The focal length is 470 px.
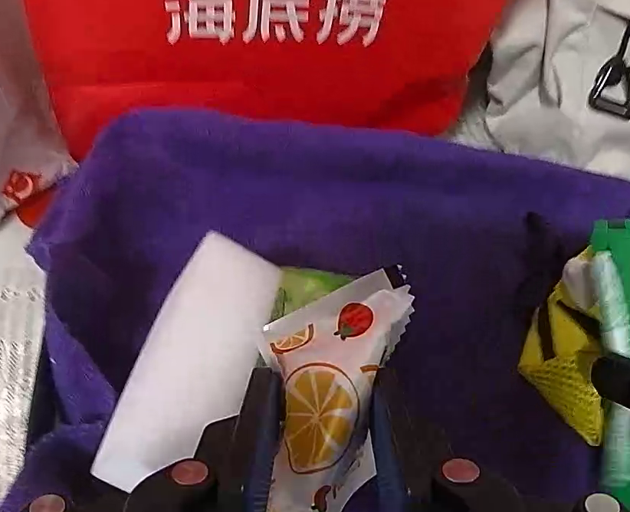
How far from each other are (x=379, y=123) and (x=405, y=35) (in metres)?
0.056

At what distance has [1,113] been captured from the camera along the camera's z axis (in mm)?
193

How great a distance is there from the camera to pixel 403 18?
0.641ft

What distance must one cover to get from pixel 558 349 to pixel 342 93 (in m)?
0.162

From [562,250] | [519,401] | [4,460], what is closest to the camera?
[4,460]

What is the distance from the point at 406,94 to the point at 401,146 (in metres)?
0.030

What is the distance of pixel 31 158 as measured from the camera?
22.2cm

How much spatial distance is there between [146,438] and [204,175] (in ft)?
0.468

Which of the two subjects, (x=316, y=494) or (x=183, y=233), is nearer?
(x=316, y=494)

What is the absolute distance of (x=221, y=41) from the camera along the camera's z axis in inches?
7.56

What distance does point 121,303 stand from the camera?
0.184 m

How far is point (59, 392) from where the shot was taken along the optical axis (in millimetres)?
143

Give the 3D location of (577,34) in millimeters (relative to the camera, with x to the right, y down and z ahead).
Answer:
(157, -135, 229)

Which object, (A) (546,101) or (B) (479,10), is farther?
(A) (546,101)

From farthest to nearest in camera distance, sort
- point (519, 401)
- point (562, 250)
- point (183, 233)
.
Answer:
point (562, 250) → point (183, 233) → point (519, 401)

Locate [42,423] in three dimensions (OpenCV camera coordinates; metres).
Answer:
(-0.092, 0.056, 0.133)

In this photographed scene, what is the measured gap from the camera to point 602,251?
170 millimetres

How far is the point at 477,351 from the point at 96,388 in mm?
163

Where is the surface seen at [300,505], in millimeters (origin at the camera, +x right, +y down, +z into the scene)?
(-4, 64, 109)

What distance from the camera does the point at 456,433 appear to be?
0.182 m

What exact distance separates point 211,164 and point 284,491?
16.1 centimetres

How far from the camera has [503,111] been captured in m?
0.285

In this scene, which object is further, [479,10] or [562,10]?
[562,10]
